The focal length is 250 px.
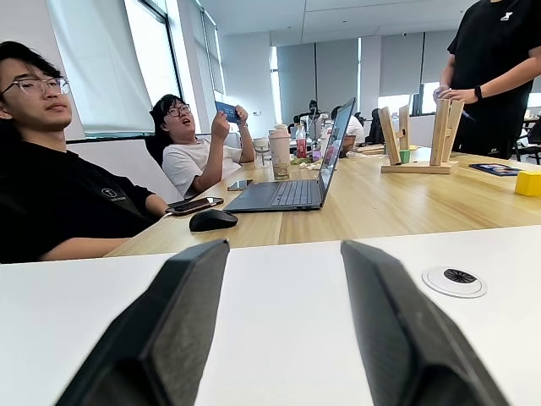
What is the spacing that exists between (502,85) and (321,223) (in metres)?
1.125

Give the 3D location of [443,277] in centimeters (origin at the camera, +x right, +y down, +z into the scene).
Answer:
(16.7, 5.7, 25.6)

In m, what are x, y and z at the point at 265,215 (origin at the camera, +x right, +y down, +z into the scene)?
(-0.021, -0.010, 0.518)

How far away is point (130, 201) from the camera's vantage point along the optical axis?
33.41 inches

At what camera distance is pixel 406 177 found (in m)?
0.722

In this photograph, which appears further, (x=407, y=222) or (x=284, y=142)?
(x=284, y=142)

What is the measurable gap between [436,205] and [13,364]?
1.949 ft

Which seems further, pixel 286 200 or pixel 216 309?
pixel 286 200

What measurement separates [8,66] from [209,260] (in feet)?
3.246

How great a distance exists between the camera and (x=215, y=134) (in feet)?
3.345

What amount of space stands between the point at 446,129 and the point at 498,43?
68.6 centimetres

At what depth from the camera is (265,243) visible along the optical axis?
38.6 cm

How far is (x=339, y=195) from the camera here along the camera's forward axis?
59.9 centimetres

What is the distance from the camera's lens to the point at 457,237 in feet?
1.111

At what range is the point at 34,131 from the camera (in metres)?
0.721

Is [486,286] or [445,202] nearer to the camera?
[486,286]

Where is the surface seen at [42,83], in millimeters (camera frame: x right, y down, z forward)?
(-658, -386, 711)

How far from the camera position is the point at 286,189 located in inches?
27.46

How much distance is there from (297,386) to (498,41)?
1.455m

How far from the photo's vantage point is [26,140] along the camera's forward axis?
2.336ft

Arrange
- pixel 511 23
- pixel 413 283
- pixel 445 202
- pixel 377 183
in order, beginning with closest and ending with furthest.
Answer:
pixel 413 283
pixel 445 202
pixel 377 183
pixel 511 23

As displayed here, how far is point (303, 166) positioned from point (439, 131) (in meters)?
0.491

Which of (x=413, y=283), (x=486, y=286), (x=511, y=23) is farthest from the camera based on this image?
(x=511, y=23)
